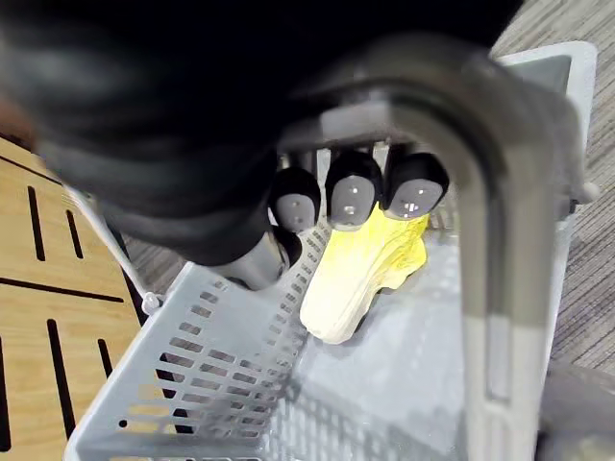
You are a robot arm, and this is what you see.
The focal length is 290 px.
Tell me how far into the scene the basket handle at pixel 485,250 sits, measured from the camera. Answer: approx. 5.3 centimetres
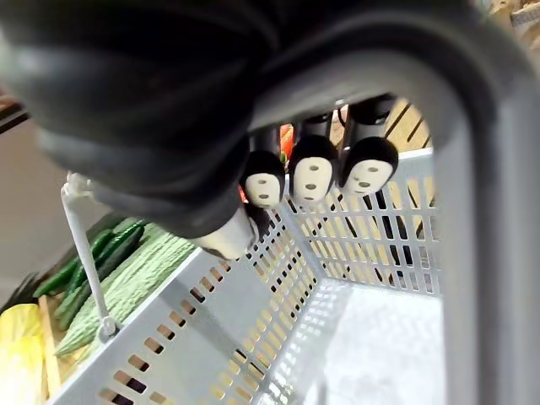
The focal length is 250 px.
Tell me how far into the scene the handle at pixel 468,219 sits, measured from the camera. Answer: approx. 4.7 centimetres
